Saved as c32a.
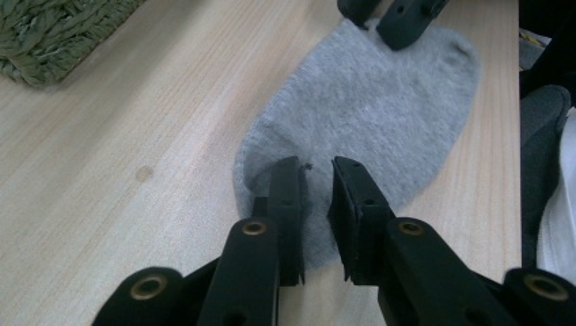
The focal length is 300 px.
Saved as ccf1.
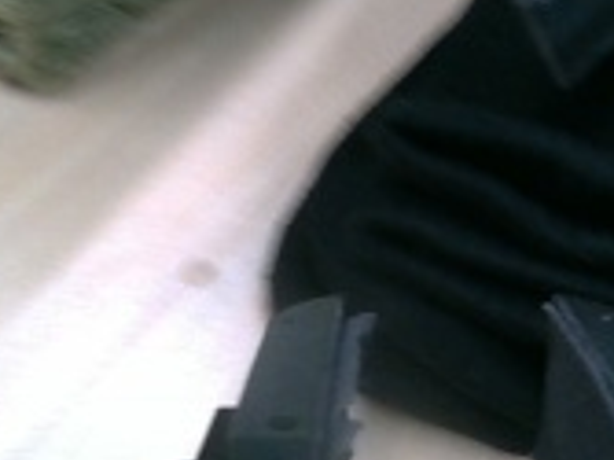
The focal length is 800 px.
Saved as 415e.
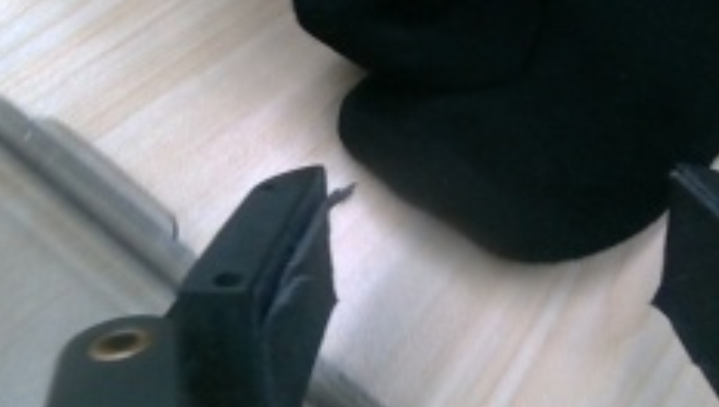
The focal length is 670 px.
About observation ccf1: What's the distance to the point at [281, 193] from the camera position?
It's roughly 6.7in from the lens.
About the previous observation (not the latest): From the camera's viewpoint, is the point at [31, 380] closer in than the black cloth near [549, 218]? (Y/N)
N
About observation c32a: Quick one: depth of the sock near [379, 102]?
Looks like 5.3in.
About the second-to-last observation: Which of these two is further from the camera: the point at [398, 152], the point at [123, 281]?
The point at [123, 281] is deeper.
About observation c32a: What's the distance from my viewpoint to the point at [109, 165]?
4.2in.
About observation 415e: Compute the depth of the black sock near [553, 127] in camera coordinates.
6.7in or so.
